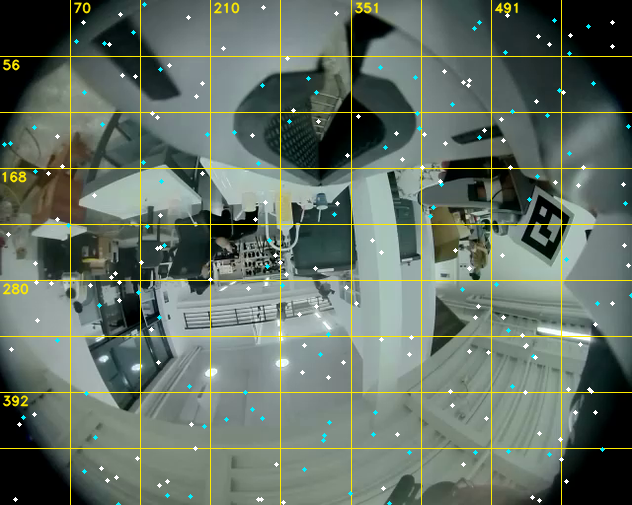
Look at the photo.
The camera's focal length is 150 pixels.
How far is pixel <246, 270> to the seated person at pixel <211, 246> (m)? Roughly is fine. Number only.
5.2
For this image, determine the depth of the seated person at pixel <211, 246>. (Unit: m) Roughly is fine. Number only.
1.2
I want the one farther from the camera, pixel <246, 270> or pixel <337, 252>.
pixel <246, 270>
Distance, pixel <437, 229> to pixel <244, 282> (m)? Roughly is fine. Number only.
6.8
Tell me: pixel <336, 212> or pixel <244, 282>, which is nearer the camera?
pixel <336, 212>
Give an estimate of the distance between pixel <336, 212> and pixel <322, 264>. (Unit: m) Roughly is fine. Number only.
0.4
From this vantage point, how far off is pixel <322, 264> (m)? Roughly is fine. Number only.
1.2
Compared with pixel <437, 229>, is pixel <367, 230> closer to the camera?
yes
